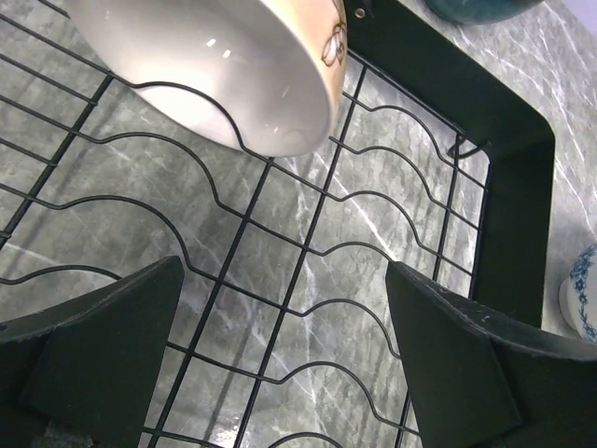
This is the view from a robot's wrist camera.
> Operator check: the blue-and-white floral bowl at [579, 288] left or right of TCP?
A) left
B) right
B)
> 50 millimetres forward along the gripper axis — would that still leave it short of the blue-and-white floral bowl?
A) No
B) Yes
B)
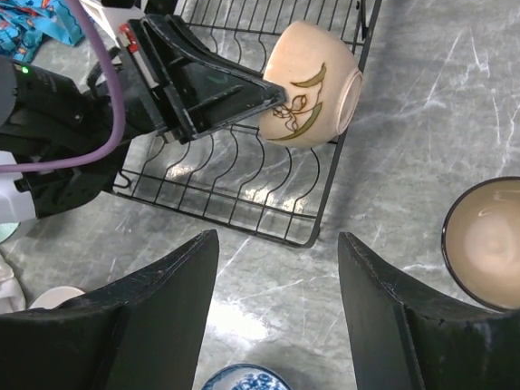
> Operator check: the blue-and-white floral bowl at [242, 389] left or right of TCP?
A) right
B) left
B)
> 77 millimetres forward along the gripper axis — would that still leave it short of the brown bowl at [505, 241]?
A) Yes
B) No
A)
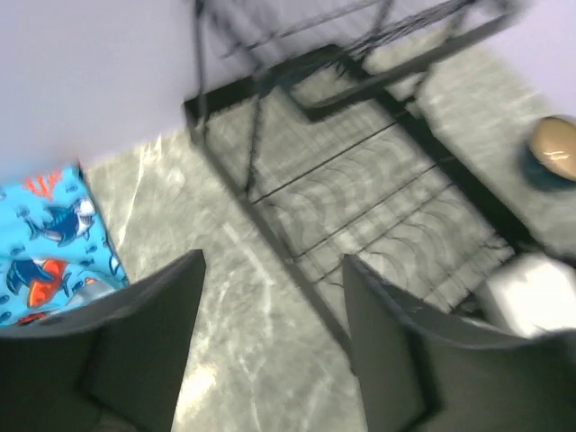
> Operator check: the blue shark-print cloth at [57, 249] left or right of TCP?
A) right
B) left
B)
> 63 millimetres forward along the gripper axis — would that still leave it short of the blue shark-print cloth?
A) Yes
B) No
A)
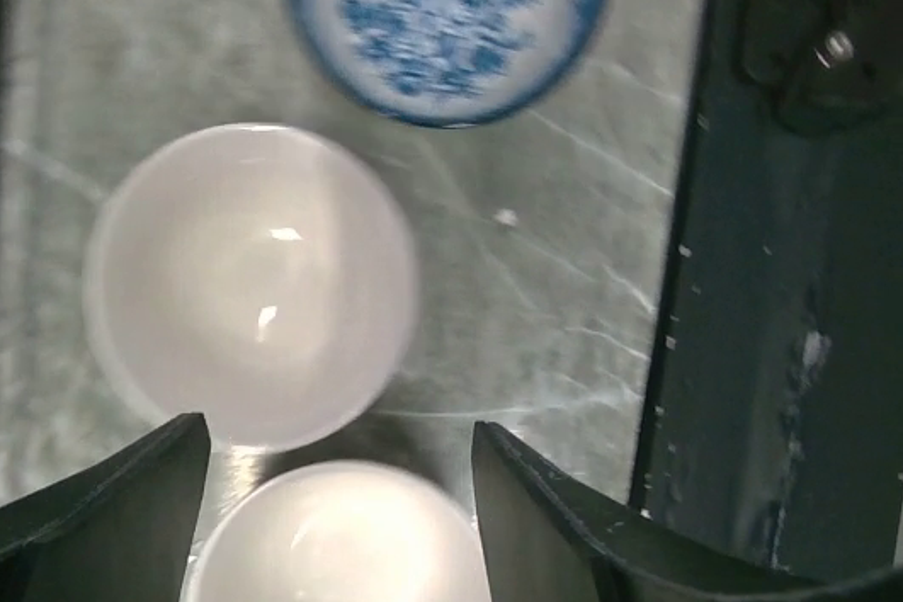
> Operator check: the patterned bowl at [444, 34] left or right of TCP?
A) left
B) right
B)
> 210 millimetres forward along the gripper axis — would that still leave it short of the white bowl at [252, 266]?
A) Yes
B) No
B)
